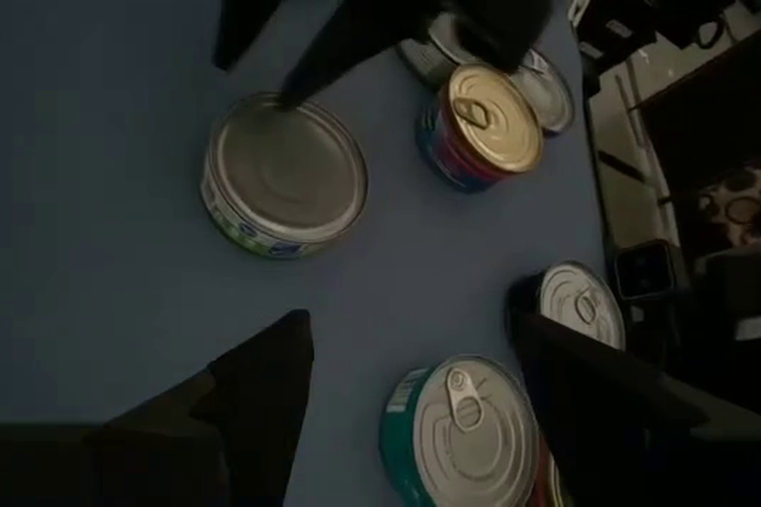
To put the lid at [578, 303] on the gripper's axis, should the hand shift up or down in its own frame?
down
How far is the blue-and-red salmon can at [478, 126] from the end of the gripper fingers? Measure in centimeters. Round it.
23 centimetres
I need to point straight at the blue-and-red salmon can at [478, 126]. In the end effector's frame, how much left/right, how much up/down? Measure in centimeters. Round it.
6 centimetres to the right and 3 centimetres up
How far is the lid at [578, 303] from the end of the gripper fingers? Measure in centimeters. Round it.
24 centimetres
